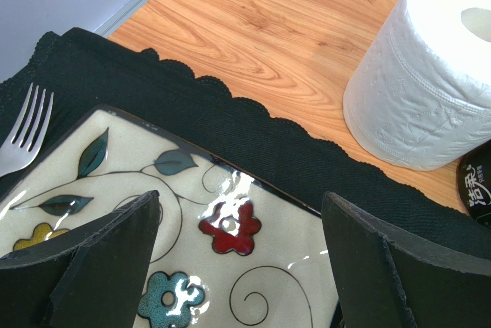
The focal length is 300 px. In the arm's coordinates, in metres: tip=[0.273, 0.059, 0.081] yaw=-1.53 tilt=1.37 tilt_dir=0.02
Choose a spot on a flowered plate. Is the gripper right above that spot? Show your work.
Flowered plate: at (240, 274)
Where the gripper would land: (232, 231)
Gap right in the picture ≈ 0.006 m
Gap up in the picture ≈ -0.026 m
Picture right, in the arm's axes = (cos(yaw), sin(yaw)) = (cos(-1.53), sin(-1.53)) = (0.041, -0.999)
Picture up, in the arm's axes = (-sin(yaw), cos(yaw)) = (0.999, 0.041)
Move = gap right × picture right + gap up × picture up = 0.006 × (0.041, -0.999) + (-0.026) × (0.999, 0.041) = (-0.026, -0.007) m
Target = tip + move = (0.273, 0.059) + (-0.026, -0.007) = (0.247, 0.052) m
Distance to move = √((-0.026)² + (-0.007)²) = 0.027 m
Lined up (within 0.02 m)? 0.027 ≥ 0.02, so no
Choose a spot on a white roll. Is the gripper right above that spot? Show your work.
White roll: at (441, 88)
Where the gripper would land: (232, 231)
Gap right in the picture ≈ 0.117 m
Gap up in the picture ≈ 0.068 m
Picture right, in the arm's axes = (cos(yaw), sin(yaw)) = (cos(-1.53), sin(-1.53)) = (0.041, -0.999)
Picture up, in the arm's axes = (-sin(yaw), cos(yaw)) = (0.999, 0.041)
Move = gap right × picture right + gap up × picture up = 0.117 × (0.041, -0.999) + 0.068 × (0.999, 0.041) = (0.073, -0.114) m
Target = tip + move = (0.273, 0.059) + (0.073, -0.114) = (0.346, -0.055) m
Distance to move = √(0.073² + (-0.114)²) = 0.135 m
Lined up (within 0.02 m)? 0.135 ≥ 0.02, so no
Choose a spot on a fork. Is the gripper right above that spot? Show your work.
Fork: at (19, 151)
Where the gripper would land: (232, 231)
Gap right in the picture ≈ -0.155 m
Gap up in the picture ≈ 0.054 m
Picture right, in the arm's axes = (cos(yaw), sin(yaw)) = (cos(-1.53), sin(-1.53)) = (0.041, -0.999)
Picture up, in the arm's axes = (-sin(yaw), cos(yaw)) = (0.999, 0.041)
Move = gap right × picture right + gap up × picture up = -0.155 × (0.041, -0.999) + 0.054 × (0.999, 0.041) = (0.048, 0.157) m
Target = tip + move = (0.273, 0.059) + (0.048, 0.157) = (0.321, 0.216) m
Distance to move = √(0.048² + 0.157²) = 0.164 m
Lined up (within 0.02 m)? 0.164 ≥ 0.02, so no
